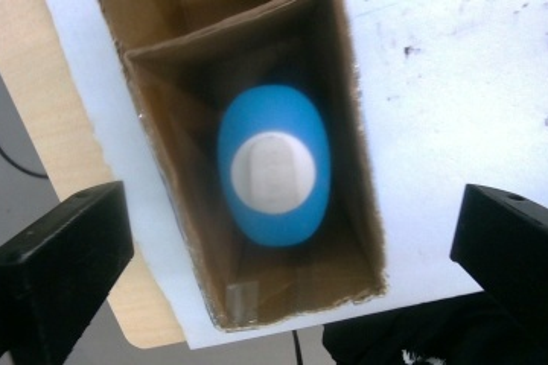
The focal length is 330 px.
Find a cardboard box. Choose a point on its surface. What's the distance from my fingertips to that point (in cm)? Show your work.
Where the fingertips would meet: pixel (287, 201), depth ≈ 11.2 cm
Cardboard box: pixel (323, 269), depth ≈ 20.8 cm
Forward = object depth - fingertip depth = 20.8 - 11.2 = 9.6 cm
Right of the fingertips ≈ 3.2 cm
Down from the fingertips ≈ 4.9 cm
Total distance = √(forward² + right² + down²) = √(9.6² + 3.2² + 4.9²) = 11.2 cm
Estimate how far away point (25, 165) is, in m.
0.960
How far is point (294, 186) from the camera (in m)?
0.126
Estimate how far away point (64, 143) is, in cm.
33.6
